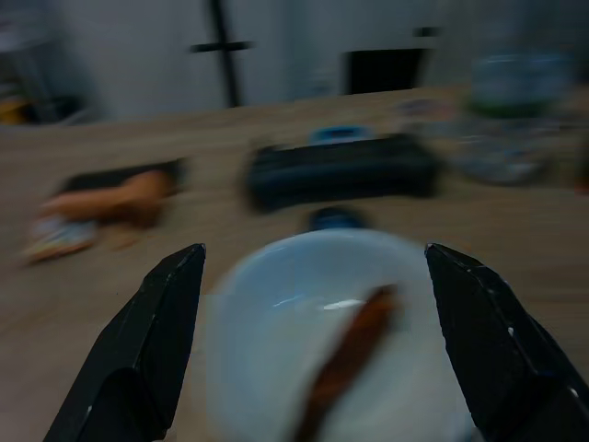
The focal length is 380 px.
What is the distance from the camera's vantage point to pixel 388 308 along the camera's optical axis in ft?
0.769

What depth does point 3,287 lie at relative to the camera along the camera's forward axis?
0.316m

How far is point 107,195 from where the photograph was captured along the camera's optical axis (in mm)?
365

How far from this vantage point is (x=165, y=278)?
0.280 feet

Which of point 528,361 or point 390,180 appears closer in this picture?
point 528,361

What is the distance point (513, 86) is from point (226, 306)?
30.2cm

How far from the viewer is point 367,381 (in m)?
0.216

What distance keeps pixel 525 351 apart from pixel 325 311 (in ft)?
0.630

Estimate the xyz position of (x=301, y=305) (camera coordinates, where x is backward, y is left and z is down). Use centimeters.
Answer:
(-25.9, -0.2, 5.9)

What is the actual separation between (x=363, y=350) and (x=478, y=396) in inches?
5.74

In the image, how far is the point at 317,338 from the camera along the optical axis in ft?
0.783

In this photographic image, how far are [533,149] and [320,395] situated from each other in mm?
309

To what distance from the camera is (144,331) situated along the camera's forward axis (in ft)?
0.234

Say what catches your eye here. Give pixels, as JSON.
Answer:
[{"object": "bowl", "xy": [275, 322]}]

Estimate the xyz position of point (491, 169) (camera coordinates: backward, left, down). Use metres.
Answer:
(-0.377, -0.196, -0.050)

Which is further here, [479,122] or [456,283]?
[479,122]

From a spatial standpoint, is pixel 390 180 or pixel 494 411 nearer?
pixel 494 411

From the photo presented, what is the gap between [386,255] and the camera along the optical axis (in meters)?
0.251
